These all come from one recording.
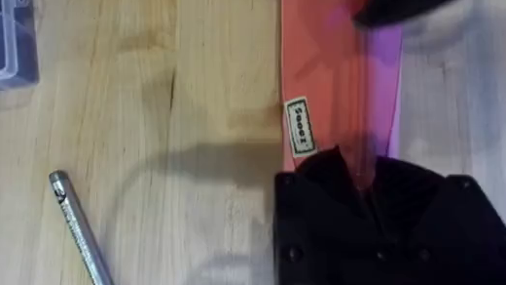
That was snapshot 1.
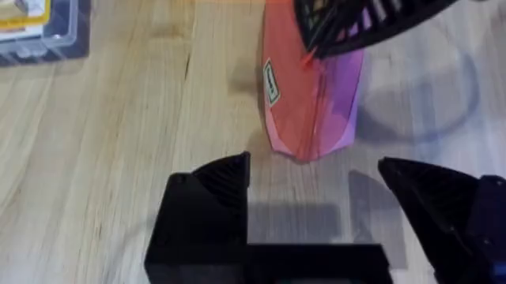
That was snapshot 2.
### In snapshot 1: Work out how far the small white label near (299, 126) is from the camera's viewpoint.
8.2 in

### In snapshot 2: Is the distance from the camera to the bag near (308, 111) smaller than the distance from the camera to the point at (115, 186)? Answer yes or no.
yes

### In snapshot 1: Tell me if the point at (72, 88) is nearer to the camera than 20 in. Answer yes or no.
yes

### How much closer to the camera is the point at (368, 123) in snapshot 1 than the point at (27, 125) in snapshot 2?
4.2 in

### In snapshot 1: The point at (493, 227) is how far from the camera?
5.0 in

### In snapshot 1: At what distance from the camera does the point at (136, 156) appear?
10.8 in

